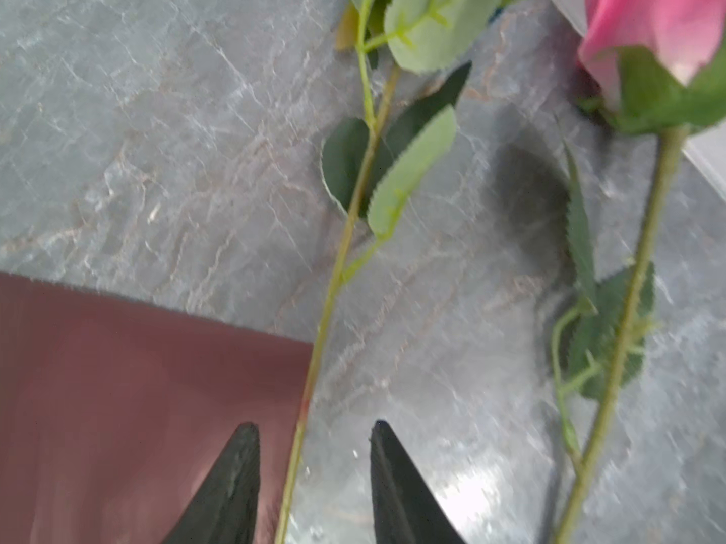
How far apart, point to point, are pixel 254,188 and pixel 587,499 (cm)? Reply in plain English. -> Estimated: 17.1 cm.
Pixel 436,342 is how far from pixel 280,416 (cm)? Reply in plain English. -> Somewhere around 6.8 cm.
Say the depth of pixel 383,264. (Unit: cm) Reply in plain English. -> Depth: 14.3 cm.
Pixel 587,499 — depth (cm)? Reply in plain English. -> I'd say 14.4 cm.
What's the distance from my viewpoint to pixel 254,188 (cm)? Reply in plain English. -> 14.1 cm, roughly.
Which has more distance from the camera: pixel 50,413 or pixel 701,463? Reply in plain English. -> That would be pixel 701,463.
please estimate depth for pixel 436,342
(Unit: cm) Reply in plain English. -> 14.3 cm, roughly.
